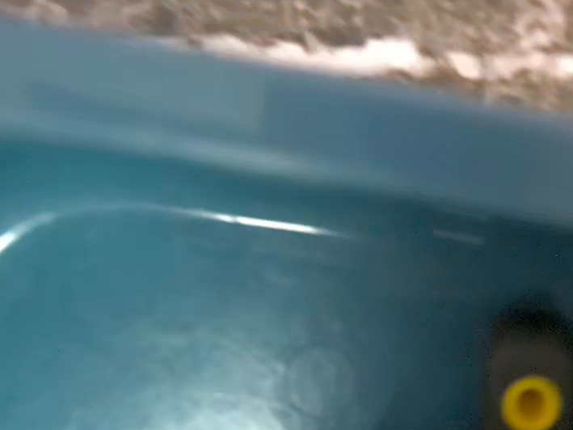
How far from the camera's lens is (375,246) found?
0.093 metres

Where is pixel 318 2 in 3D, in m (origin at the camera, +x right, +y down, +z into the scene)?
(0.006, -0.034, 0.096)

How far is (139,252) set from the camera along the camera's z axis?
0.335 feet

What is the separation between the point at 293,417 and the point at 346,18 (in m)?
0.065

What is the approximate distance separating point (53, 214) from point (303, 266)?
0.040 metres

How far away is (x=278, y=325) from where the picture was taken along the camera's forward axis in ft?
0.321

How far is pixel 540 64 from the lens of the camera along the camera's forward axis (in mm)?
87

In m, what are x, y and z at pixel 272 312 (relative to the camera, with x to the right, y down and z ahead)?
(-0.001, 0.015, 0.098)

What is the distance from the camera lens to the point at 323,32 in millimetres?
96

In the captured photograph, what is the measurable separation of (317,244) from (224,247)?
1.5 centimetres

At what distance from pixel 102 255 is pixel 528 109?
7.5 cm

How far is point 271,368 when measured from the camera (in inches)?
3.89

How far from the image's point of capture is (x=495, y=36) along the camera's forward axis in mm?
88

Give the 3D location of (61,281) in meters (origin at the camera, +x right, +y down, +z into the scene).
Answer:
(-0.033, 0.010, 0.104)

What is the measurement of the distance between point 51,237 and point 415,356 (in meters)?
0.062

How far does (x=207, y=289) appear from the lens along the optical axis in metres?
0.100

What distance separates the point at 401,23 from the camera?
9.3 cm
